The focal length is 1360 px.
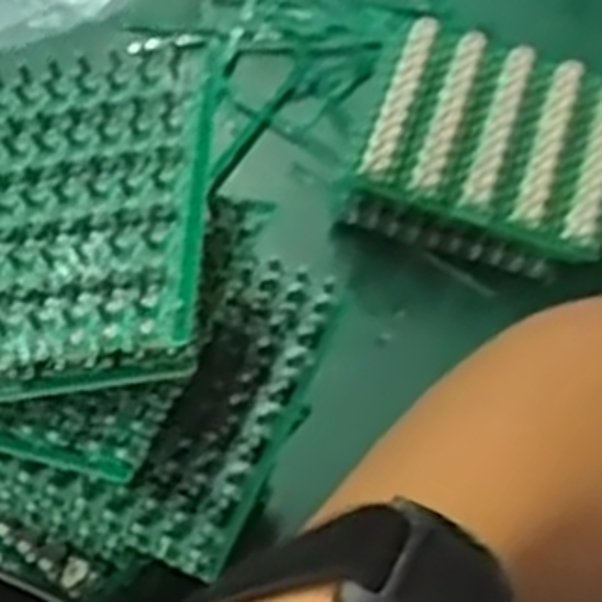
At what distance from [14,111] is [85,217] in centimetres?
4.4

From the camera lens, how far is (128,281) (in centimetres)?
28.1

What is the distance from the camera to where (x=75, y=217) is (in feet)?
0.967

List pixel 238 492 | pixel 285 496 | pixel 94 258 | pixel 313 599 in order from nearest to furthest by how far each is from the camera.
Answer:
pixel 313 599
pixel 94 258
pixel 238 492
pixel 285 496

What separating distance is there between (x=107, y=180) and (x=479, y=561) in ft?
0.374

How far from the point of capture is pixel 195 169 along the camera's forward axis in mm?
300

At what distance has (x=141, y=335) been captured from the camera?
0.271 m

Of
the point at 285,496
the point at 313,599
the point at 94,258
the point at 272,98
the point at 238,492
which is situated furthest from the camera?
the point at 272,98

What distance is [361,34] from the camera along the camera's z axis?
55.7 cm

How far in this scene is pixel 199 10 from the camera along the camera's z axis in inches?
21.91

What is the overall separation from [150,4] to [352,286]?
0.499 ft

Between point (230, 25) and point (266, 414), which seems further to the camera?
point (230, 25)

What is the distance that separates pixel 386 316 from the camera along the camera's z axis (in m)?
0.486

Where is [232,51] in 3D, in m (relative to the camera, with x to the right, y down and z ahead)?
(-0.027, -0.097, 0.544)

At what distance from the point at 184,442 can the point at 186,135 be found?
73 mm

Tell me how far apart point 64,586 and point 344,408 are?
0.157 metres

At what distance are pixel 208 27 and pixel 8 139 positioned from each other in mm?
245

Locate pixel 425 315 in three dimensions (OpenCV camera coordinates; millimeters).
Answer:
(44, 5, 489)

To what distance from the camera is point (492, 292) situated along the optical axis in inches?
19.56

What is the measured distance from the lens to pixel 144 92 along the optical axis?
315 millimetres

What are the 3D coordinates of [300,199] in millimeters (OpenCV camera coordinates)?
(-1, -37, 507)

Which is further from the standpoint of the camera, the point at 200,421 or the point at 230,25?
the point at 230,25
